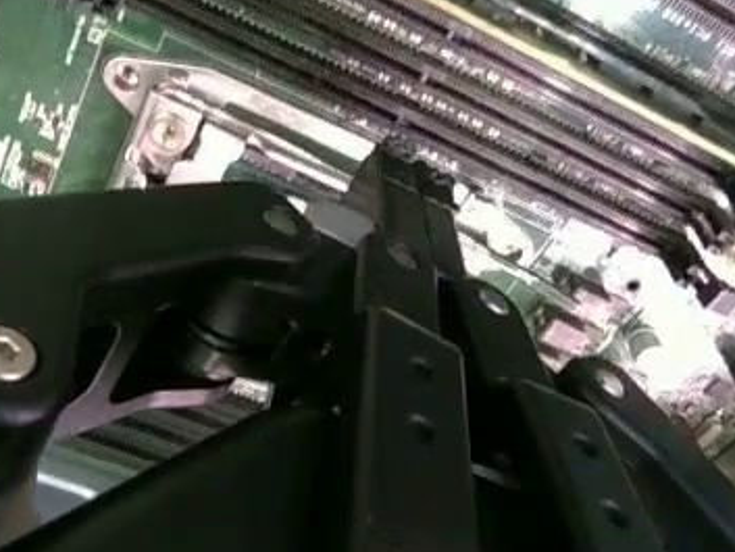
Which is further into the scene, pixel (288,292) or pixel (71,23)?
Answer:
Pixel (71,23)
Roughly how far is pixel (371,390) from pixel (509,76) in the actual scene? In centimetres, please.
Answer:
10.1 cm
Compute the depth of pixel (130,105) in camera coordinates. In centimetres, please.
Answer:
17.0 cm
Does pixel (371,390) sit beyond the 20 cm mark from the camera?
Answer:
No
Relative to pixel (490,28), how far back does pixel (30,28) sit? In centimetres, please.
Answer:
3.1 cm
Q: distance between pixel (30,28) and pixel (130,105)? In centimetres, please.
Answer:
2.4 cm
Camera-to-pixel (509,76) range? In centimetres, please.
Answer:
16.6 cm
